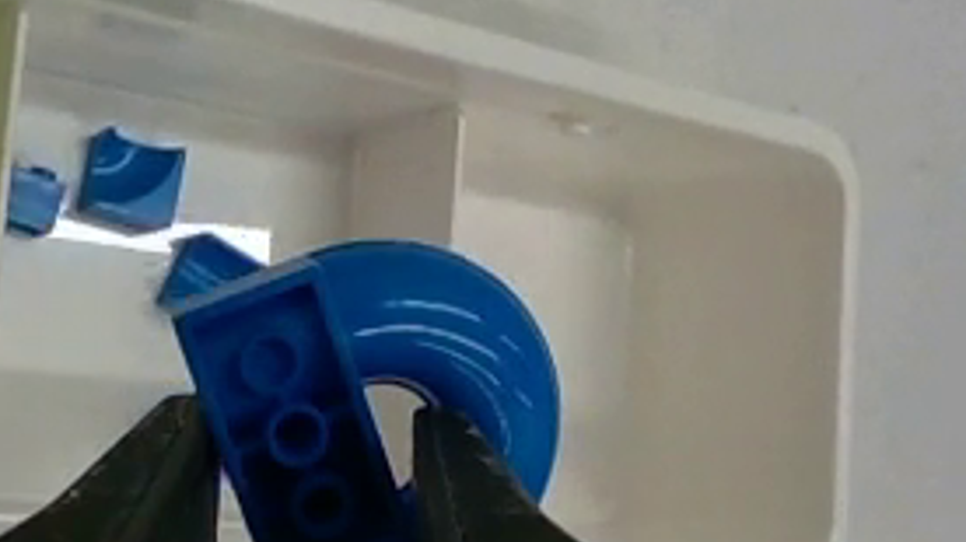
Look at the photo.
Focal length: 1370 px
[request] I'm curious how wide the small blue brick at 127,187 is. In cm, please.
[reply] About 1.8 centimetres.
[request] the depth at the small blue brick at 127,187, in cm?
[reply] Roughly 25.9 centimetres.
